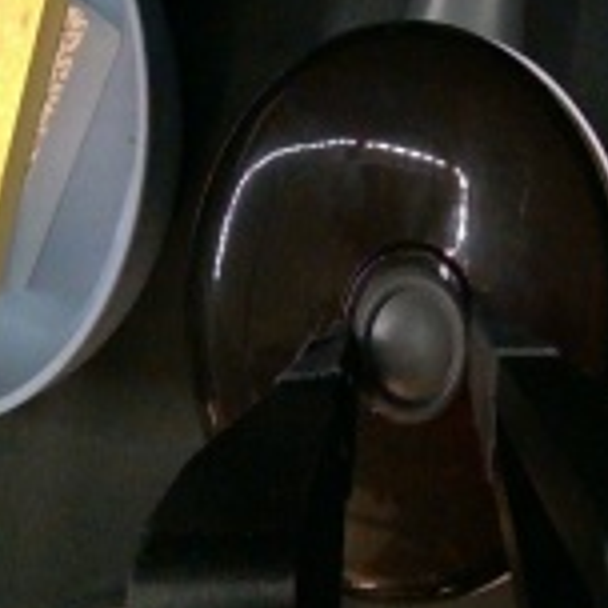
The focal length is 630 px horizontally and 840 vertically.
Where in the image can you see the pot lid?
(418,286)

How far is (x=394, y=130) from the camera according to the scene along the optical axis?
131 mm

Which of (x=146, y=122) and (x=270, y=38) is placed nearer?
(x=146, y=122)

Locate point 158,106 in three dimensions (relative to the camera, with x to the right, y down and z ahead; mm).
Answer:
(-36, -37, 162)

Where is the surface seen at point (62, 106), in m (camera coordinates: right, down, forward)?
(-0.070, -0.044, 0.191)

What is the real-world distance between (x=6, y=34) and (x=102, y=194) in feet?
0.150

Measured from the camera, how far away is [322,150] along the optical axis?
0.134m

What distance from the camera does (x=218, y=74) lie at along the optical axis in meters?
0.207

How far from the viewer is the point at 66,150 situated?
0.650 feet

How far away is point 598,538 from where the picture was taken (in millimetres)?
71

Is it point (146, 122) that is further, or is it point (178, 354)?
point (178, 354)

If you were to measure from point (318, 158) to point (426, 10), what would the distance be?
5.7cm

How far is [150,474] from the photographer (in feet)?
0.735

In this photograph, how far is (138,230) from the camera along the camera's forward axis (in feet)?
0.529

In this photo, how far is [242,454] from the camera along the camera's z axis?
0.092 m

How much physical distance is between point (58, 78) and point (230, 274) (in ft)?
0.272

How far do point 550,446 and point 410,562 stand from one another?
60mm

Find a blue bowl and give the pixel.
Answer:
(70, 326)

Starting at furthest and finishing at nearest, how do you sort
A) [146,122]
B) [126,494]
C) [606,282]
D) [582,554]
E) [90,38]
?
[126,494], [90,38], [146,122], [606,282], [582,554]
